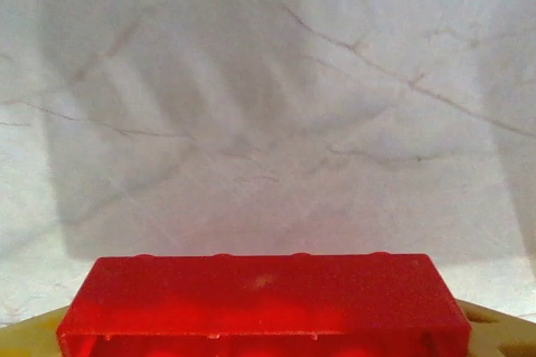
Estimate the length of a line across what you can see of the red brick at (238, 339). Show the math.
Real span ≈ 6.6 cm
Edges: (58, 339), (469, 339)
Span in pixels = 469 - 58 = 411 px
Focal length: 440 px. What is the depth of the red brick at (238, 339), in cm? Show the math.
Distance = focal length · real span / span in pixels = 440 · 6.6 / 411 = 7.1 cm
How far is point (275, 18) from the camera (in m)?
0.09
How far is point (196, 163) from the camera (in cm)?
9.7
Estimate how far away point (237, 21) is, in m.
0.09
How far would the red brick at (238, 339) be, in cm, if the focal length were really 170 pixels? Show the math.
Distance = focal length · real span / span in pixels = 170 · 6.6 / 411 = 2.7 cm
